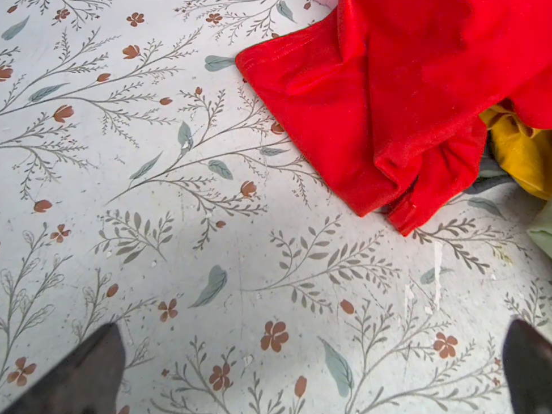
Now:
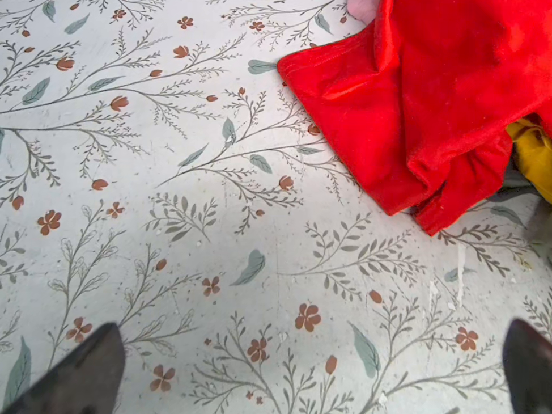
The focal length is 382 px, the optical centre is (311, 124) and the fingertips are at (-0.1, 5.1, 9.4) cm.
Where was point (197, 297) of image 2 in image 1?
[153, 324]
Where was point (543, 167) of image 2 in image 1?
[519, 155]
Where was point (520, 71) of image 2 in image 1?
[490, 52]
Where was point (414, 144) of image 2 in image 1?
[382, 140]
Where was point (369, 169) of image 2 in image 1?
[337, 168]
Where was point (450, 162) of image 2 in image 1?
[421, 156]
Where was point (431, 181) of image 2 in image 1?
[401, 179]
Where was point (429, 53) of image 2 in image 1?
[395, 37]
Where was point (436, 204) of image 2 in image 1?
[408, 202]
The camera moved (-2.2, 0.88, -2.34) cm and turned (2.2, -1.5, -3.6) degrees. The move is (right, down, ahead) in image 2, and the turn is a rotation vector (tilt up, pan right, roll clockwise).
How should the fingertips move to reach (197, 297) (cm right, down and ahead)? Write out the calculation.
In image 1: (153, 324)
Lens distortion: small
Corrected for the turn = (153, 324) rotated by (-2.2, 1.5, 3.6) degrees = (149, 331)
Disparity in x = 149 - 197 = -48 px
Pixels from centre = 149 - 311 = -162 px
Depth = (focal length × move right - pixels from centre × move ahead) / disparity = (382 × (-2.2) - (-162) × (-2.34)) / (-48) = (-840.4 - 379.08) / (-48) = -1219.48 / (-48) = 25.4 cm
Right of the camera ≈ -7.6 cm
Down from the camera ≈ 10.7 cm
Offset = (right, down, depth) - fingertips = (-7.6, 10.7, 25.4) - (-0.1, 5.1, 9.4) = (-7.5, 5.6, 16.0) cm
Would the fingertips close on that exact spot? no
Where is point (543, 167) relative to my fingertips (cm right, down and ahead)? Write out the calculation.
In image 1: (519, 155)
Lens distortion: small
Corrected for the turn = (519, 155) rotated by (-2.2, 1.5, 3.6) degrees = (530, 184)
Disparity in y = 184 - 167 = 17 px
Pixels from centre = 184 - 124 = 60 px
Depth = (focal length × move down - pixels from centre × move ahead) / disparity = (382 × 0.88 - 60 × (-2.34)) / 17 = (336.16 - (-140.4)) / 17 = 476.56 / 17 = 28.0 cm
Right of the camera ≈ 17.0 cm
Down from the camera ≈ 2.9 cm
Offset = (right, down, depth) - fingertips = (17.0, 2.9, 28.0) - (-0.1, 5.1, 9.4) = (17.1, -2.2, 18.6) cm
Would the fingertips close on that exact spot? no
